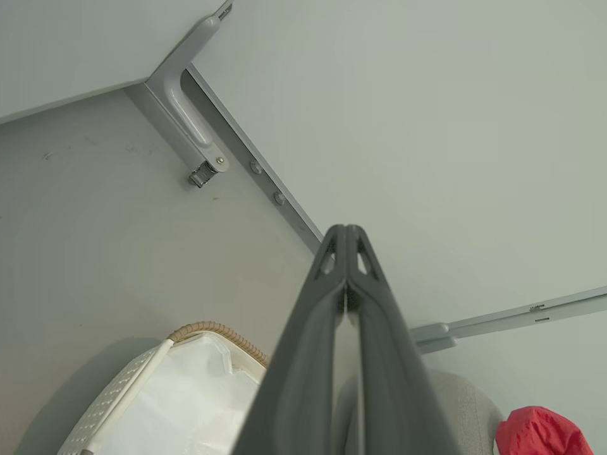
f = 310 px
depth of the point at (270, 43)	22.7 inches
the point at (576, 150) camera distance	20.0 inches
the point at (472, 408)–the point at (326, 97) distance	26.5 inches
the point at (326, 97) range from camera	23.7 inches
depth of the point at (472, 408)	22.1 inches
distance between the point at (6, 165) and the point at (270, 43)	17.8 inches
